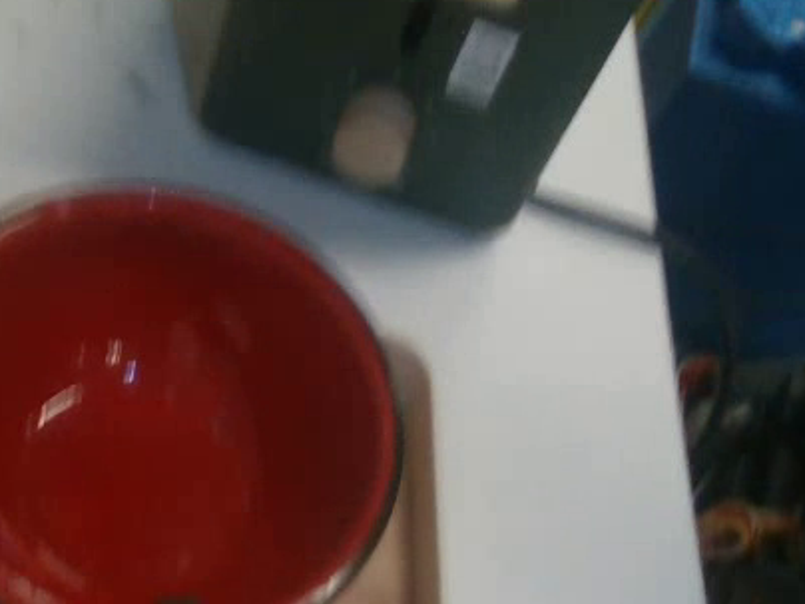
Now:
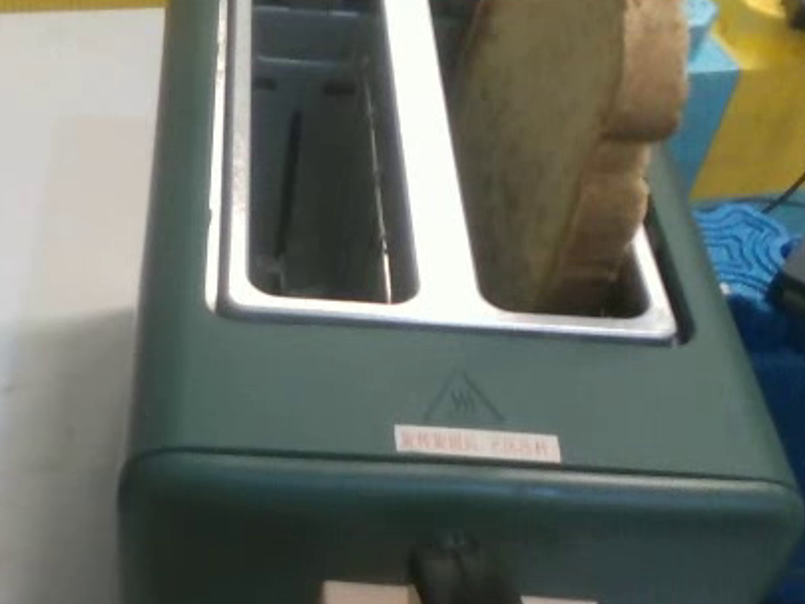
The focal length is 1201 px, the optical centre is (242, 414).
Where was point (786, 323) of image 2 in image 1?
out of view
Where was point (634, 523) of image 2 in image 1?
out of view
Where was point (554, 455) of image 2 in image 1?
out of view
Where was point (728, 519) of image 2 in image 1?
out of view
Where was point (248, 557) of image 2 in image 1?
out of view
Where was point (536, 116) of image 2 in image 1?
out of view
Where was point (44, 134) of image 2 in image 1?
out of view
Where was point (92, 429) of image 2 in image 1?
out of view
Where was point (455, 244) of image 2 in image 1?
out of view
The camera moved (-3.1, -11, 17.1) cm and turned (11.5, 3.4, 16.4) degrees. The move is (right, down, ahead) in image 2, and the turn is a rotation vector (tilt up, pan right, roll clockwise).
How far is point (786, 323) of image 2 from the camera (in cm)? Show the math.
In image 1: out of view, so can't triangulate
Estimated depth ≈ 81.4 cm
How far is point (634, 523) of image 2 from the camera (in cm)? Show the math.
In image 1: out of view, so can't triangulate
Estimated depth ≈ 21.7 cm
